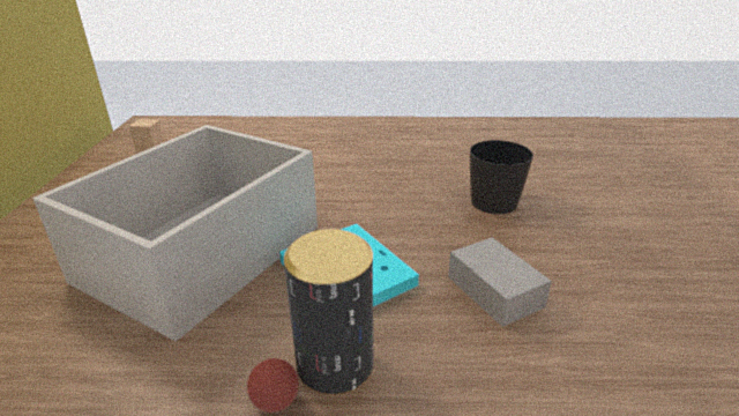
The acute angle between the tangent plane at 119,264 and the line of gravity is 0 deg.
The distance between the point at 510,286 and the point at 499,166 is 184 mm.
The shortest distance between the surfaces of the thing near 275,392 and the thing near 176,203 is 102 mm.
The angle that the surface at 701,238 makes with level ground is 0 deg.
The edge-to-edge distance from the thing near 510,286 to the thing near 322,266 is 125 mm.
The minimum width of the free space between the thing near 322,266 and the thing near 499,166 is 271 mm.
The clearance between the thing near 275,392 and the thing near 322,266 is 5 mm.
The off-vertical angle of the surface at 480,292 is 0 deg.
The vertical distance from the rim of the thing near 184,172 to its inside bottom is 97 mm.
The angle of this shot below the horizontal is 30 deg.
